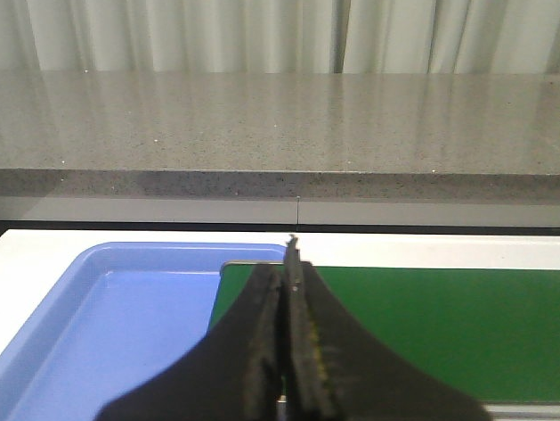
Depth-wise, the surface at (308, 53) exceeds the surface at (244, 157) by fifty-one centimetres.
